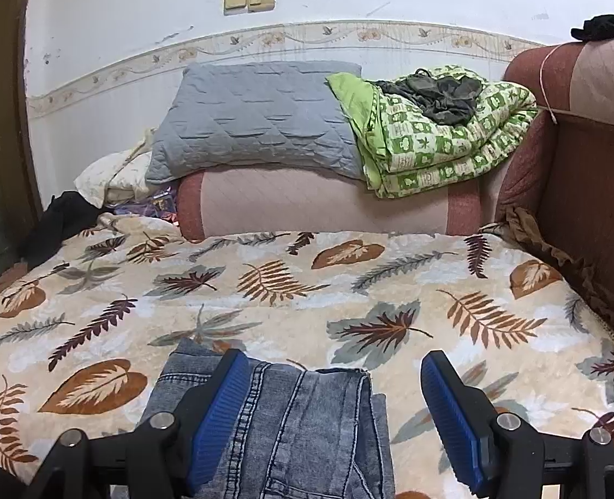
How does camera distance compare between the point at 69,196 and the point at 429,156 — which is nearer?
the point at 429,156

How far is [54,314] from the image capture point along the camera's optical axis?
0.517 m

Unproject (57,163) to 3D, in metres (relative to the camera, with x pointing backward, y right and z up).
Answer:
(-1.165, -1.130, 0.398)

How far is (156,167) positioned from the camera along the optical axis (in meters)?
0.850

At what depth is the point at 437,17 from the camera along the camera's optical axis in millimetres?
833

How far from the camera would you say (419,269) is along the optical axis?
2.031 feet

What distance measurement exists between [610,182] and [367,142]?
535mm

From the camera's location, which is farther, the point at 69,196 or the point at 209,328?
the point at 69,196

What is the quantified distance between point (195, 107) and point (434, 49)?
0.753m

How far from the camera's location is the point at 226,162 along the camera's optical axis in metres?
0.838

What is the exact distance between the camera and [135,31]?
939mm

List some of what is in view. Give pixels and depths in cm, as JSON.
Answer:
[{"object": "folded pants", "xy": [293, 459], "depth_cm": 24.7}]

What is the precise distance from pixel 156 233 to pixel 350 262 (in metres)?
0.530

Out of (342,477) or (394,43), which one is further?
(394,43)

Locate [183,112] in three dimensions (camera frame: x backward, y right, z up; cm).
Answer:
(-84.9, -35.4, 38.9)

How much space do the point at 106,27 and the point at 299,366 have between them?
54.98 inches

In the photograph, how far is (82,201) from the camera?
0.877m

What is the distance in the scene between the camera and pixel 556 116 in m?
0.598
